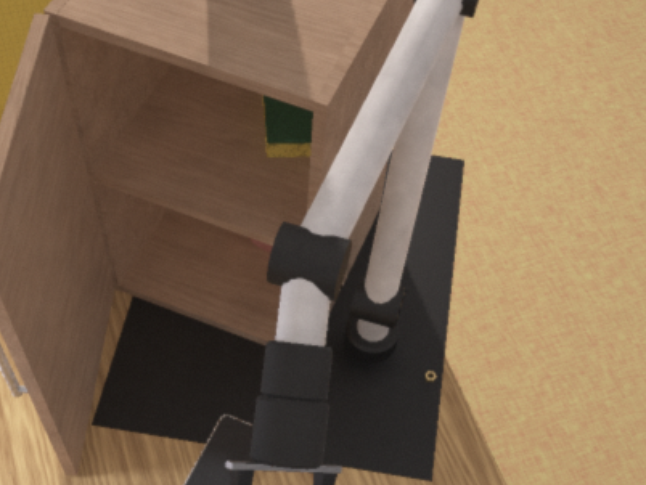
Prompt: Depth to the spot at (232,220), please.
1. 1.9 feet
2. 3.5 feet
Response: 2

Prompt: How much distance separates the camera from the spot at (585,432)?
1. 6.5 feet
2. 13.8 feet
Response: 1

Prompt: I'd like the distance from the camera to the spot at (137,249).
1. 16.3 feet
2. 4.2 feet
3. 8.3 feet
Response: 2

